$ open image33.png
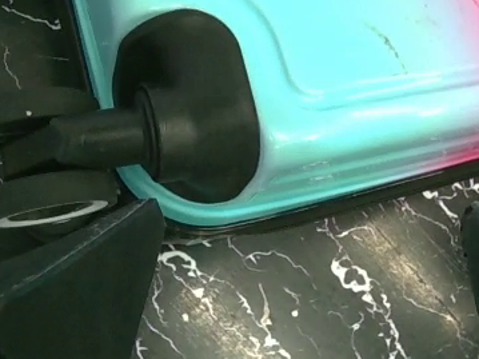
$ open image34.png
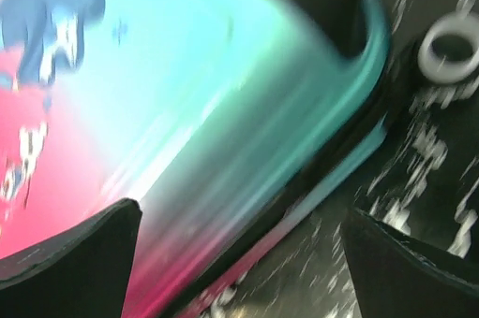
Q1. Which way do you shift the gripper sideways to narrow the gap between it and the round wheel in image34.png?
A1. right

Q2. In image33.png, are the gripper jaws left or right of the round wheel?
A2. right

